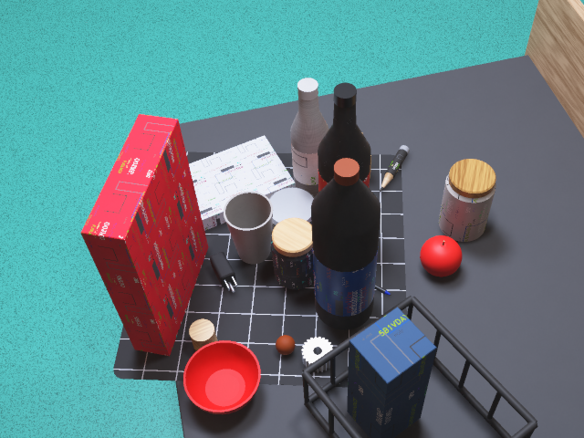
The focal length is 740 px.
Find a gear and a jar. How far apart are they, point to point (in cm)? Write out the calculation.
Gear: at (315, 349), depth ~ 104.9 cm
Jar: at (467, 200), depth ~ 108.6 cm
Gap across the image ~ 31.1 cm
Depth gap = 108.6 - 104.9 = 3.7 cm
Total distance = sqrt(gap across the image**2 + depth gap**2) = sqrt(31.1**2 + 3.7**2) = 31.3 cm
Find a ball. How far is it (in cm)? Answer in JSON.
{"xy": [285, 345], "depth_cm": 104.4}
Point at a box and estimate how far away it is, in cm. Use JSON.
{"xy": [389, 375], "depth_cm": 81.7}
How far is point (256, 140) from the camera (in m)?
1.284
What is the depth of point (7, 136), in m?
2.328
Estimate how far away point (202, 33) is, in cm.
259.6
